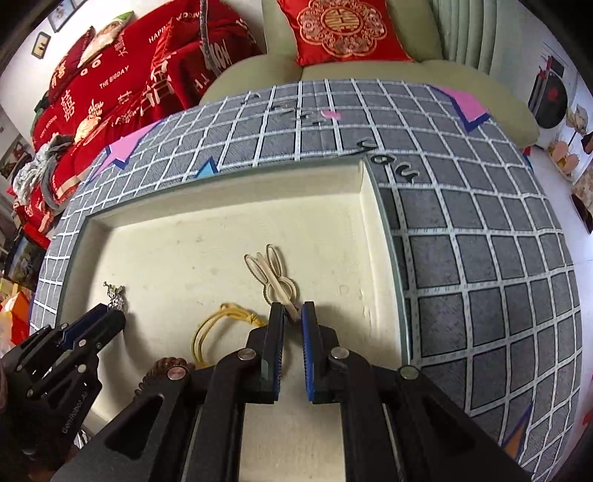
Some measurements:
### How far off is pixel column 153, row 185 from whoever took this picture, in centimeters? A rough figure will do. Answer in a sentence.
Relative to the camera, pixel column 153, row 185 sits at a depth of 22 centimeters.

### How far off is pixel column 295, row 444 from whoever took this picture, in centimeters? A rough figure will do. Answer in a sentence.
Relative to the camera, pixel column 295, row 444 sits at a depth of 10 centimeters.

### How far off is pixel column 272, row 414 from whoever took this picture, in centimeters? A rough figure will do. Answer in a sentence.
Relative to the camera, pixel column 272, row 414 sits at a depth of 11 centimeters.

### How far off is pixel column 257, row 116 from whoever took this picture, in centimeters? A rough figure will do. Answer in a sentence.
Relative to the camera, pixel column 257, row 116 sits at a depth of 24 centimeters.

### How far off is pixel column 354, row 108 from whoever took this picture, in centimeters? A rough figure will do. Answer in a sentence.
Relative to the camera, pixel column 354, row 108 sits at a depth of 22 centimeters.

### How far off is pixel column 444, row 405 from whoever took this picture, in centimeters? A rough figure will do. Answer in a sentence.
Relative to the camera, pixel column 444, row 405 sits at a depth of 4 centimeters.

